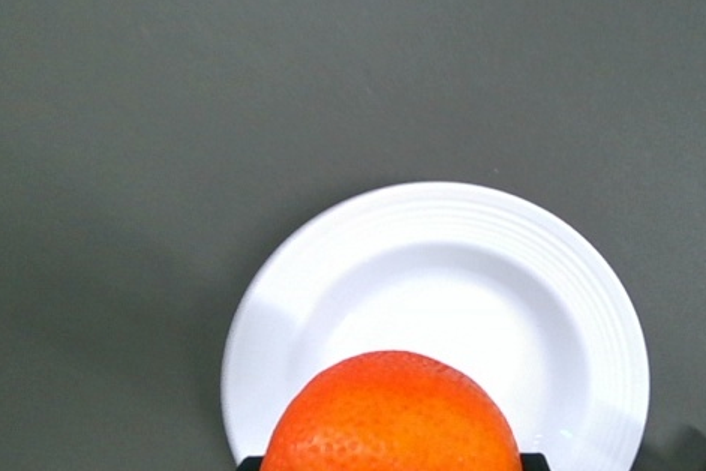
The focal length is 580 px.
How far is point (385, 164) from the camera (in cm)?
31.4
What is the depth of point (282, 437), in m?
0.130
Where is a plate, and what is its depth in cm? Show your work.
Pixel: (463, 275)
Endpoints: (240, 306), (647, 366)
Span in the image = √((647 − 240)² + (366 − 306)²) = 411 px
Real span ≈ 20.7 cm
Depth = focal length × real span / span in the image = 580 × 20.7 / 411 = 29.2 cm
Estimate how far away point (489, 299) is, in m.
0.317
